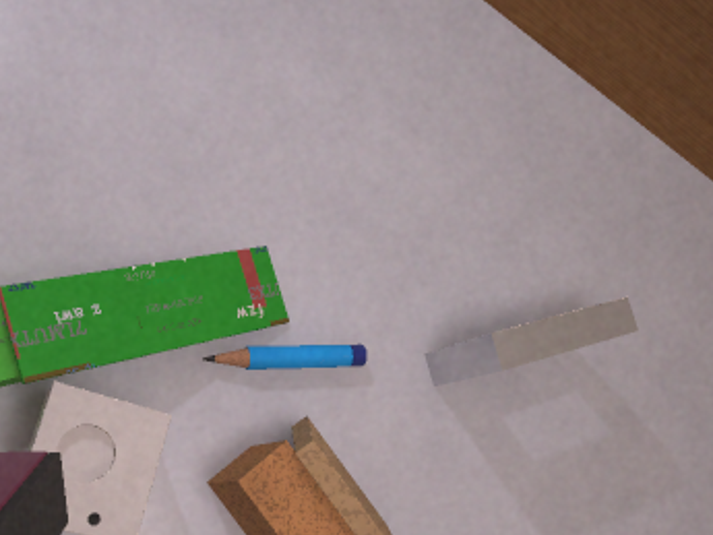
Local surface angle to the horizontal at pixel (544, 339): 0 deg
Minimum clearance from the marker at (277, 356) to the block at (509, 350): 6 cm
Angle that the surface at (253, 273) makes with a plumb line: 76 deg
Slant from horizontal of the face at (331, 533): 0 deg
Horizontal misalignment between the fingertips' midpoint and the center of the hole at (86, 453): 2 cm
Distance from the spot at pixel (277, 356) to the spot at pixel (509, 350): 15 cm
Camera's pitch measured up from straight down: 30 deg
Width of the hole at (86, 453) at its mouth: 3 cm
